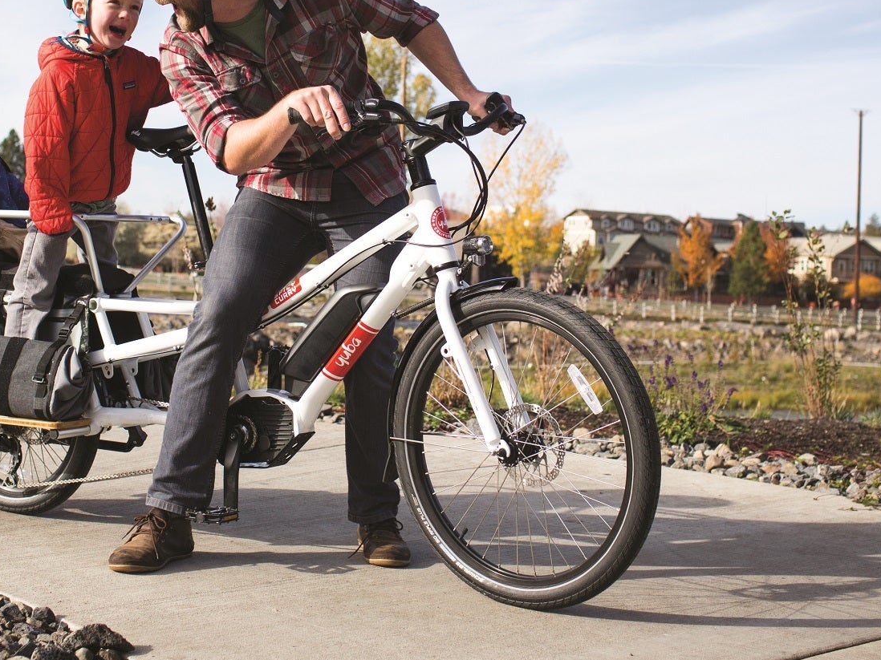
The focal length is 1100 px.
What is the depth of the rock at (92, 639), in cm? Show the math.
Edges: (61, 644), (132, 645)
True size ≈ 16.3 cm
Size in the image = √((132 - 61)² + (645 - 644)²) = 71 px
Distance from the camera = focal length × true size / size in the image = 1100 × 16.3 / 71 = 252.5 cm
